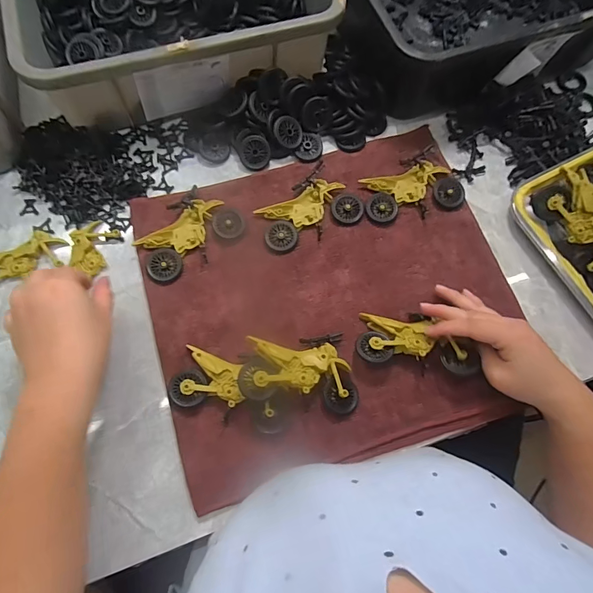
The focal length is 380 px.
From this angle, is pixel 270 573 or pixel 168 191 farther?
pixel 168 191

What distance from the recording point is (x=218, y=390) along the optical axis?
361 mm

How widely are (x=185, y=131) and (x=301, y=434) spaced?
39.1 cm

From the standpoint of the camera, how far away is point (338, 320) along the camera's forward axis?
405 millimetres

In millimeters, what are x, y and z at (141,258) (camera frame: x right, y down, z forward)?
(-173, -41, 418)

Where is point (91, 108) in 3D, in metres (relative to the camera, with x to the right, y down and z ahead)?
(-0.240, -0.219, 0.445)

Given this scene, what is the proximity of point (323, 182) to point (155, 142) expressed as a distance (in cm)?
21.7

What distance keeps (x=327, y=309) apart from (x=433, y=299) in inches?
4.59

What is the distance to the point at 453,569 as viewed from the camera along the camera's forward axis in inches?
8.63

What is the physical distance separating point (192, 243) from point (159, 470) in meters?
0.236

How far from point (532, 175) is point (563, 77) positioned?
0.596ft

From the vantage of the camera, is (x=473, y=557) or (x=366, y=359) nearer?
(x=473, y=557)

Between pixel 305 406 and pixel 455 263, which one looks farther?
pixel 455 263

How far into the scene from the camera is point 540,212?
45.2 centimetres

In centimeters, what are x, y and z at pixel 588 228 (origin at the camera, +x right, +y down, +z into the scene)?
(31.9, -7.4, 42.9)

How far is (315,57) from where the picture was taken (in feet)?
1.605

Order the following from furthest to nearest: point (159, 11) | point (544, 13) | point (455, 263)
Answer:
point (544, 13), point (159, 11), point (455, 263)

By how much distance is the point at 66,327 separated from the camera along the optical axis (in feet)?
0.938

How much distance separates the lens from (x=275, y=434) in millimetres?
364

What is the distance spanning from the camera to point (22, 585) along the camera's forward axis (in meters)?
0.236

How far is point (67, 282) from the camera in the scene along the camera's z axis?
1.006 ft

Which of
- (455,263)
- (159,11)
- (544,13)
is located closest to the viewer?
(455,263)

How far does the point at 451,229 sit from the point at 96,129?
1.464ft
